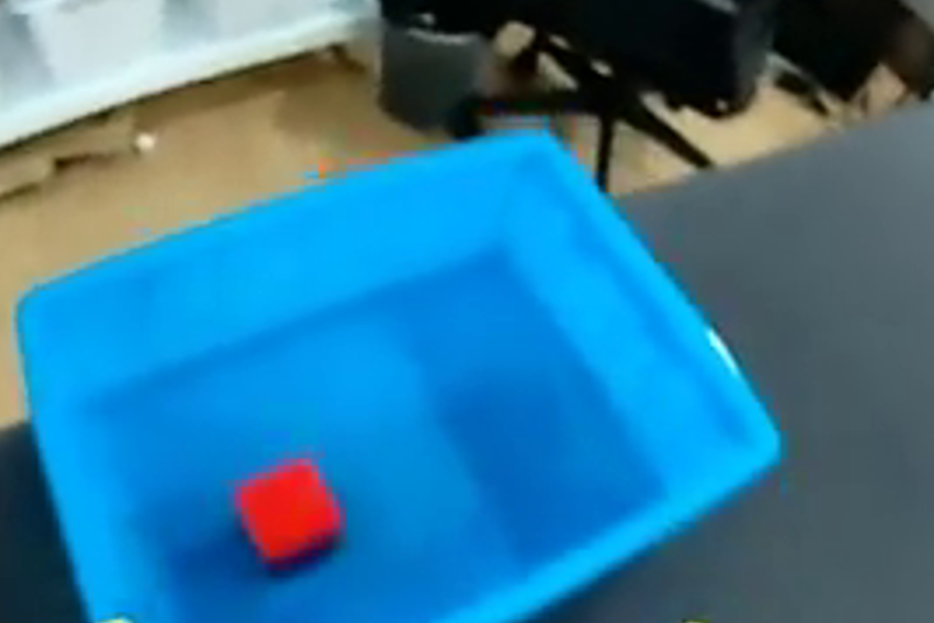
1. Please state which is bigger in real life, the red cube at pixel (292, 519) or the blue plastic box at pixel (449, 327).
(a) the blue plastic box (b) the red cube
a
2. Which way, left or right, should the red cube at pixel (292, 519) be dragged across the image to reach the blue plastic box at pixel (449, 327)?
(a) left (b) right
b
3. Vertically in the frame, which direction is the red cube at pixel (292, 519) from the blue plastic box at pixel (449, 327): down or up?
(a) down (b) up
a
